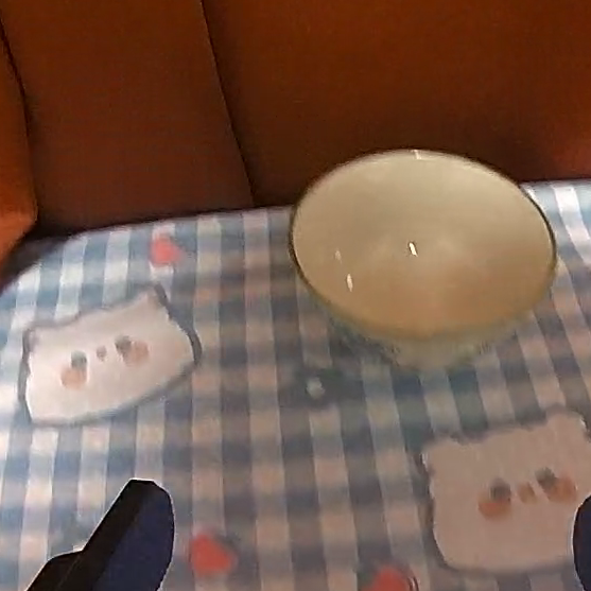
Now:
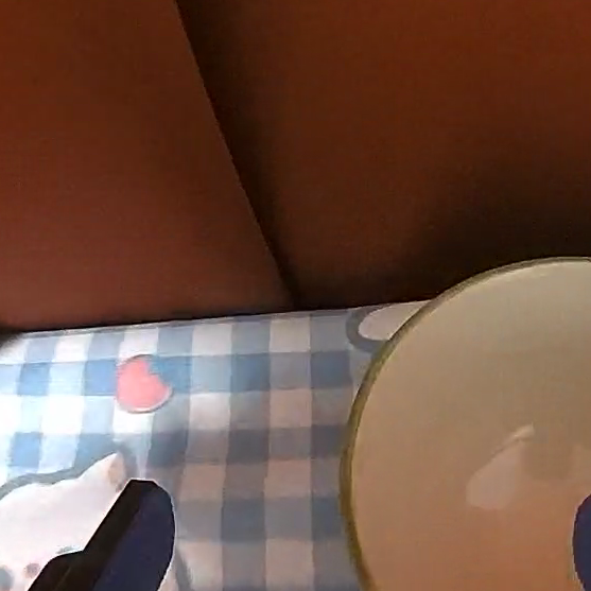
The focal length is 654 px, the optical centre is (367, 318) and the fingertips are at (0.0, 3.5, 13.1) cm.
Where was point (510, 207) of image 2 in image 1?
[387, 126]
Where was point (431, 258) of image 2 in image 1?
[337, 154]
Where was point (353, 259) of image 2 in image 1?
[291, 158]
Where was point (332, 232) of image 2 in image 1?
[278, 138]
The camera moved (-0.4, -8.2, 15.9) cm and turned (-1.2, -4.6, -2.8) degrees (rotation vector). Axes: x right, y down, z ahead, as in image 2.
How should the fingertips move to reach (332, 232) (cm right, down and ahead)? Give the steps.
In image 1: (278, 138)
Lens distortion: too large to triangulate
Depth ≈ 23.9 cm
Right of the camera = (x - centre x) × depth / focal length = (332 - 367) × 23.9 / 654 = -1.3 cm
Down from the camera = (y - centre y) × depth / focal length = (232 - 318) × 23.9 / 654 = -3.1 cm
From the fingertips = (right, down, depth) - fingertips = (-1.3, -3.1, 23.9) - (0.0, 3.5, 13.1) = (-1.3, -6.6, 10.8) cm
Would closing now pinch that exact spot? no
